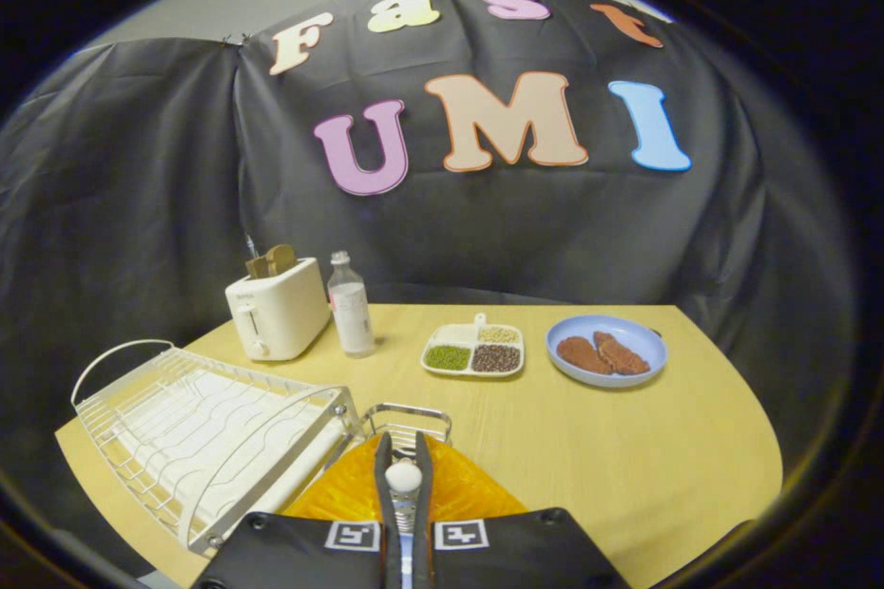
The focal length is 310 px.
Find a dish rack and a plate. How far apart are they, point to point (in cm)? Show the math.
Dish rack: at (215, 433), depth ≈ 37.2 cm
Plate: at (460, 335), depth ≈ 54.3 cm
Difference in the image plane ≈ 41.4 cm
Depth difference = 54.3 - 37.2 = 17.1 cm
Distance = √(difference in the image plane² + depth difference²) = √(41.4² + 17.1²) = 44.8 cm
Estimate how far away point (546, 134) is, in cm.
56.5
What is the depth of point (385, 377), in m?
0.482
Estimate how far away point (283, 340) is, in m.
0.546
